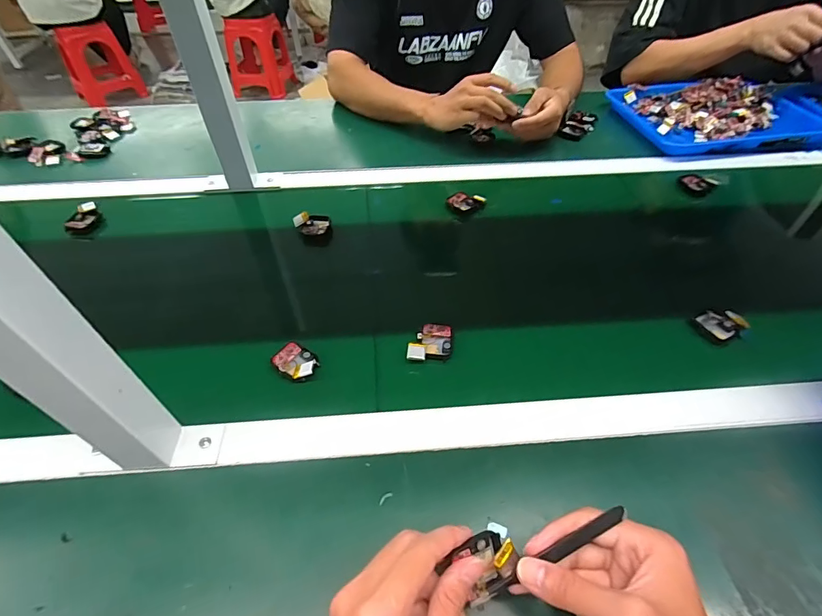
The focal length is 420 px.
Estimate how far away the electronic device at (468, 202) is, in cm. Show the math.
Endpoints: (446, 199), (483, 208)
Physical size ≈ 5.8 cm
Size in the image = sqrt((483 - 446)^2 + (208 - 199)^2) = 38 px
Depth = focal length * physical size / size in the image = 420 * 5.8 / 38 = 64.1 cm
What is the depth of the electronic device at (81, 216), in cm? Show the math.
Endpoints: (64, 222), (102, 222)
Physical size ≈ 5.5 cm
Size in the image = 102 - 64 = 38 px
Depth = focal length * physical size / size in the image = 420 * 5.5 / 38 = 60.8 cm
